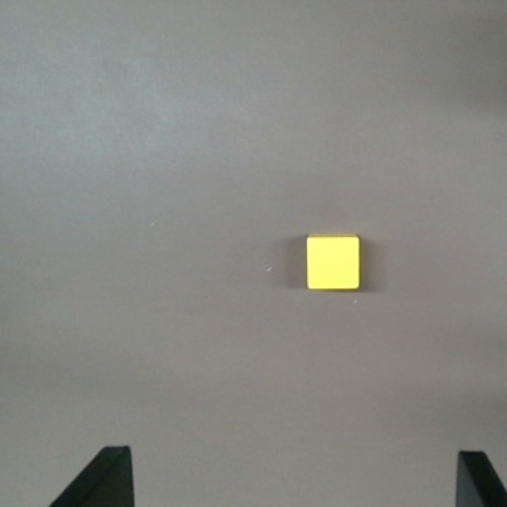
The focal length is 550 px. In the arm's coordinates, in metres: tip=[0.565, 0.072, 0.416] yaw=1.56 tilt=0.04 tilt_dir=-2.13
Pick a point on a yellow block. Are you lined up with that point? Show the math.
Yellow block: at (334, 254)
Where the gripper would land: (334, 288)
Gap right in the image: about 0.001 m
Gap up in the image: about 0.033 m
Image right, in the arm's axes = (cos(yaw), sin(yaw)) = (cos(1.56), sin(1.56)) = (0.011, 1.000)
Image up, in the arm's axes = (-sin(yaw), cos(yaw)) = (-1.000, 0.011)
Move = gap right * image right + gap up * image up = 0.001 * (0.011, 1.000) + 0.033 * (-1.000, 0.011) = (-0.033, 0.001) m
Goal = tip + move = (0.565, 0.072) + (-0.033, 0.001) = (0.532, 0.073) m
Length of the move = sqrt((-0.033)^2 + 0.001^2) = 0.033 m
Lined up (within 0.02 m)? 0.033 >= 0.02, so no
